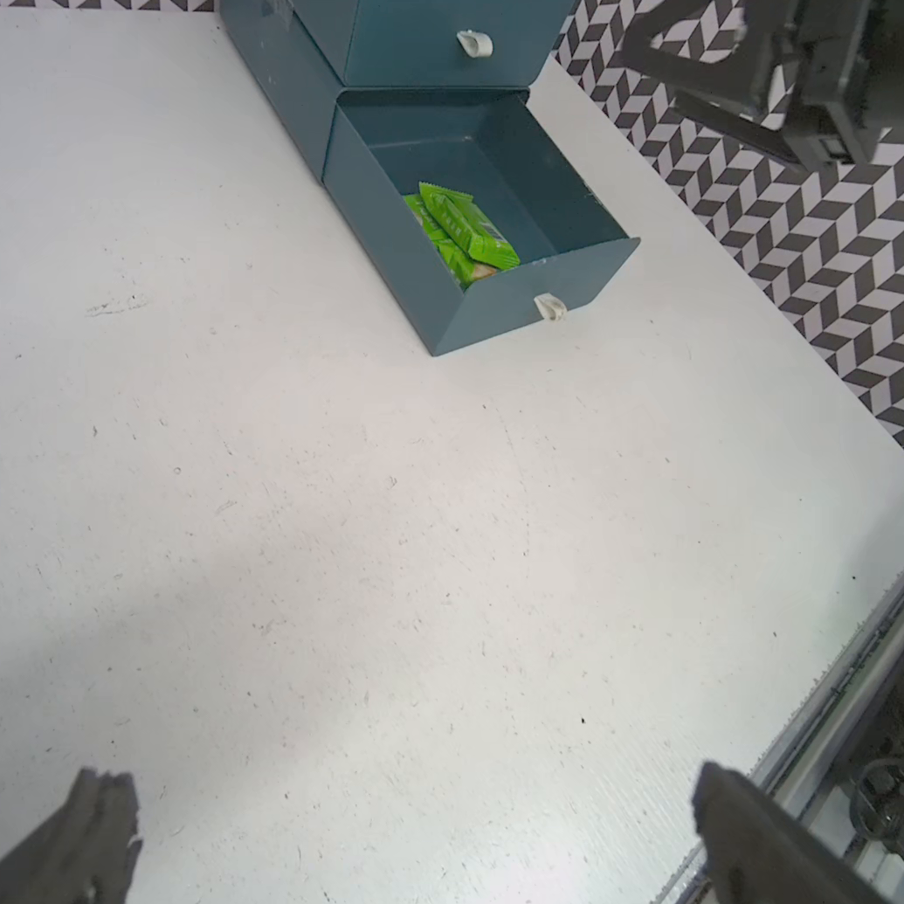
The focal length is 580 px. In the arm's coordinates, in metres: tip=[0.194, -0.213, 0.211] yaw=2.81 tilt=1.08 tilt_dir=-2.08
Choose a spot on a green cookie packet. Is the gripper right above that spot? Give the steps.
Green cookie packet: at (467, 224)
Spot straight below the gripper: (239, 836)
Gap right in the image ≈ 0.123 m
Gap up in the image ≈ 0.382 m
Image right, in the arm's axes = (cos(yaw), sin(yaw)) = (cos(2.81), sin(2.81)) = (-0.946, 0.326)
Image up, in the arm's axes = (-sin(yaw), cos(yaw)) = (-0.326, -0.946)
Move = gap right × image right + gap up × image up = 0.123 × (-0.946, 0.326) + 0.382 × (-0.326, -0.946) = (-0.241, -0.321) m
Goal = tip + move = (0.194, -0.213) + (-0.241, -0.321) = (-0.047, -0.534) m
Length of the move = √((-0.241)² + (-0.321)²) = 0.401 m
Lined up (within 0.02 m)? 0.401 ≥ 0.02, so no
